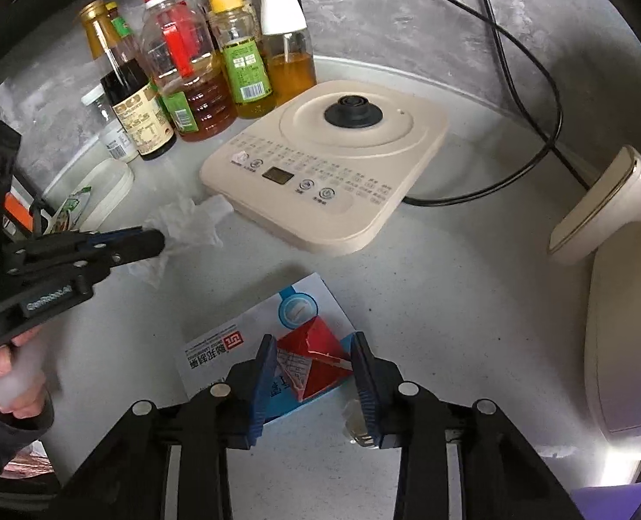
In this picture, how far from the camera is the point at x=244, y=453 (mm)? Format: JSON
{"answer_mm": 124}

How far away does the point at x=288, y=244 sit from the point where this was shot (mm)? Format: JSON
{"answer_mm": 194}

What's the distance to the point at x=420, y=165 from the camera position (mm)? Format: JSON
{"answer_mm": 192}

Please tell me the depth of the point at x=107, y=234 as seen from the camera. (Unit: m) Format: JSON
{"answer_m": 0.13}

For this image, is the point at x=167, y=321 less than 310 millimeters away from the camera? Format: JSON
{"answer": true}

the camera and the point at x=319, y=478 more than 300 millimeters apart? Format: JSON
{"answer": false}

